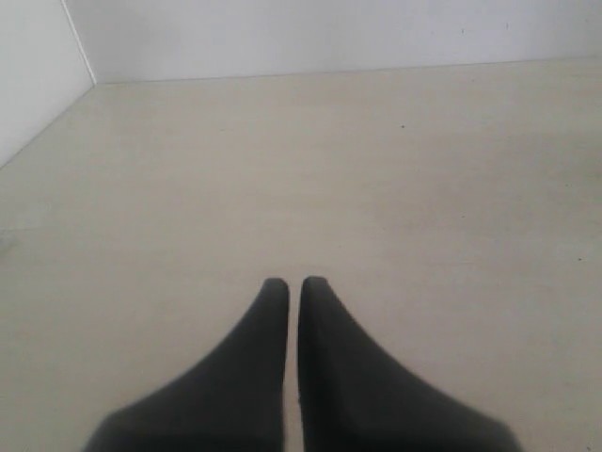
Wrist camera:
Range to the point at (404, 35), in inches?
It's roughly 24.3in from the lens.
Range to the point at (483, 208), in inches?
It's roughly 14.8in from the lens.
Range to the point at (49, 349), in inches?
It's roughly 12.8in from the lens.
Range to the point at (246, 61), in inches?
It's roughly 26.3in from the lens.
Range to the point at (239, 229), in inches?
It's roughly 15.8in from the lens.
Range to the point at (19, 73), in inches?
It's roughly 23.1in from the lens.
